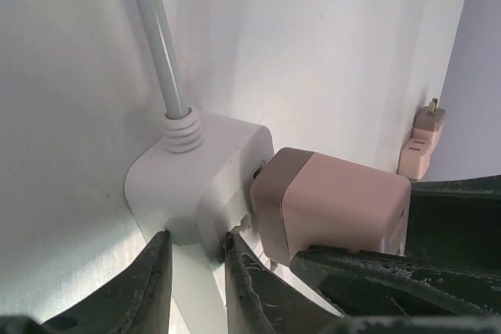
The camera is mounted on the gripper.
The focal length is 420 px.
Could you tell me how far to the left or right the pink charger at <329, 208> is from the fingers?
[a] left: 3.9 cm
[b] right: 3.9 cm
[b] right: 3.9 cm
